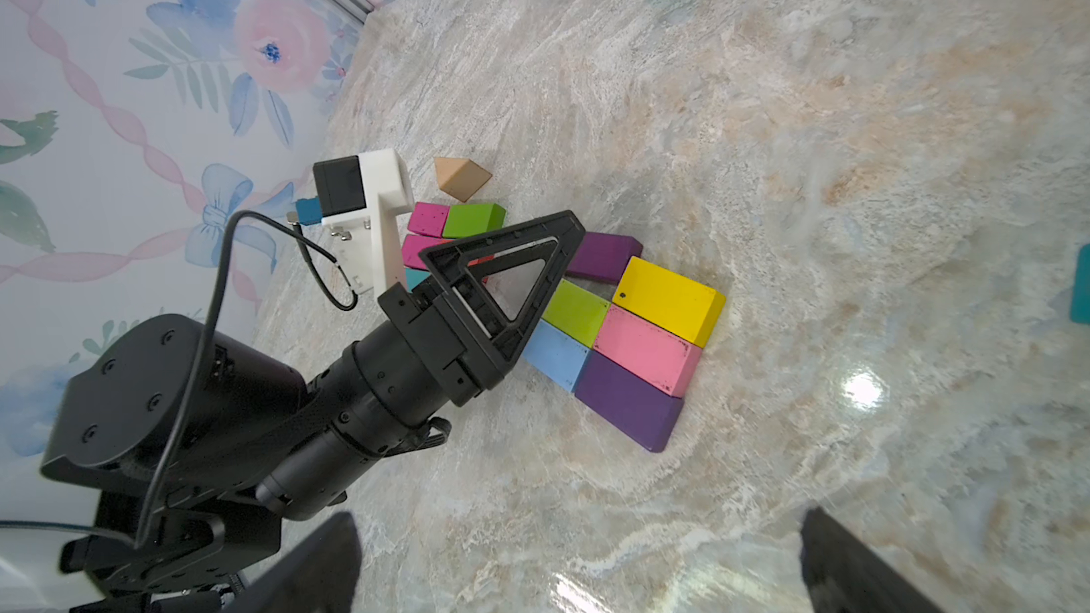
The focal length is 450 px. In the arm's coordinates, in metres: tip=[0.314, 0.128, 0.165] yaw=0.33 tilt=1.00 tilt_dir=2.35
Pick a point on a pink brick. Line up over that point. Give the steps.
Pink brick: at (648, 350)
Where the gripper would land: (773, 505)
Gap right in the image ≈ -0.055 m
Gap up in the image ≈ 0.075 m
Image right, in the arm's axes = (cos(yaw), sin(yaw)) = (cos(0.33), sin(0.33)) = (0.946, 0.324)
Image up, in the arm's axes = (-sin(yaw), cos(yaw)) = (-0.324, 0.946)
Move = gap right · image right + gap up · image up = -0.055 · (0.946, 0.324) + 0.075 · (-0.324, 0.946) = (-0.076, 0.053) m
New position = tip + move = (0.314, 0.128) + (-0.076, 0.053) = (0.238, 0.181) m
Length of the move = √((-0.076)² + 0.053²) = 0.093 m
Lined up already (within 0.02 m)? 0.093 ≥ 0.02, so no
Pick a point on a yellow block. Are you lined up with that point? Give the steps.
Yellow block: at (662, 297)
Where the gripper would land: (773, 505)
Gap right in the image ≈ -0.043 m
Gap up in the image ≈ 0.103 m
Image right, in the arm's axes = (cos(yaw), sin(yaw)) = (cos(0.33), sin(0.33)) = (0.946, 0.324)
Image up, in the arm's axes = (-sin(yaw), cos(yaw)) = (-0.324, 0.946)
Move = gap right · image right + gap up · image up = -0.043 · (0.946, 0.324) + 0.103 · (-0.324, 0.946) = (-0.074, 0.084) m
New position = tip + move = (0.314, 0.128) + (-0.074, 0.084) = (0.240, 0.212) m
Length of the move = √((-0.074)² + 0.084²) = 0.112 m
Lined up (within 0.02 m)? 0.112 ≥ 0.02, so no
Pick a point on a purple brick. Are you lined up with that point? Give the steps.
Purple brick: at (635, 405)
Where the gripper would land: (773, 505)
Gap right in the image ≈ -0.064 m
Gap up in the image ≈ 0.046 m
Image right, in the arm's axes = (cos(yaw), sin(yaw)) = (cos(0.33), sin(0.33)) = (0.946, 0.324)
Image up, in the arm's axes = (-sin(yaw), cos(yaw)) = (-0.324, 0.946)
Move = gap right · image right + gap up · image up = -0.064 · (0.946, 0.324) + 0.046 · (-0.324, 0.946) = (-0.075, 0.023) m
New position = tip + move = (0.314, 0.128) + (-0.075, 0.023) = (0.239, 0.151) m
Length of the move = √((-0.075)² + 0.023²) = 0.078 m
Lined up (within 0.02 m)? 0.078 ≥ 0.02, so no
